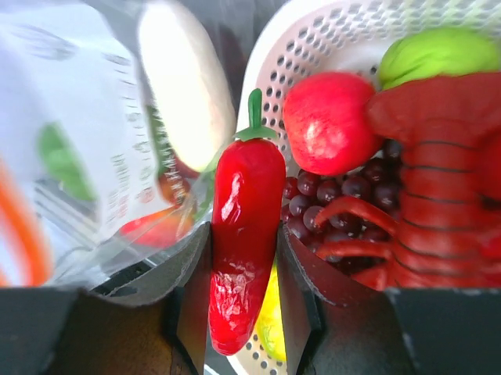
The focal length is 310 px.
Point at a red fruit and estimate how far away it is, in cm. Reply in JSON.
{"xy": [333, 141], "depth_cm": 20.5}
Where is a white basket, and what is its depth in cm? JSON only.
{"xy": [314, 37], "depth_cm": 21.6}
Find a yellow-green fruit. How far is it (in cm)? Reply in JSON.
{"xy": [451, 51], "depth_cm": 17.0}
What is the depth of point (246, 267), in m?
0.138
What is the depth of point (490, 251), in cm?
14.9
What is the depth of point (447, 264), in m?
0.152
